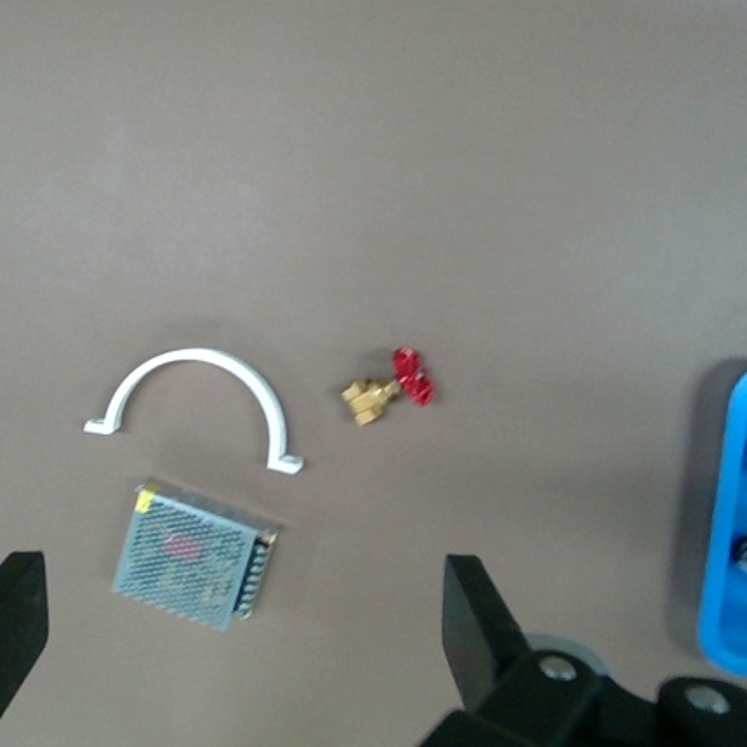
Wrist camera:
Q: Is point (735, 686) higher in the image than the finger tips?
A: no
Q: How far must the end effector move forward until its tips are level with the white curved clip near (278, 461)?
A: 42.4 centimetres
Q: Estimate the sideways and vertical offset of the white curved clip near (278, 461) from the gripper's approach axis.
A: right by 0.2 centimetres, then down by 8.4 centimetres
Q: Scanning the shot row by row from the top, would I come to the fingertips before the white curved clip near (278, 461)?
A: no
